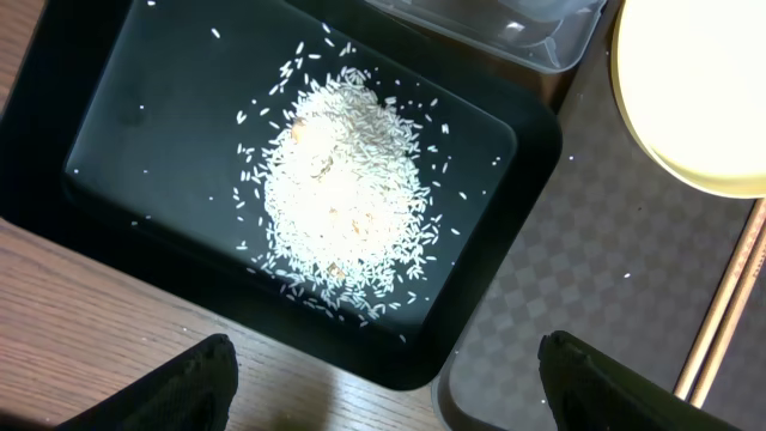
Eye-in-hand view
What planar move lines the claw up with the yellow plate at <687, 46>, no forward motion? -> Correction is 193 millimeters to the right and 62 millimeters up.
Please estimate how far the yellow plate at <687, 46> lies ahead of the gripper tips along its pointing axis. -> Roughly 199 millimeters ahead of the tips.
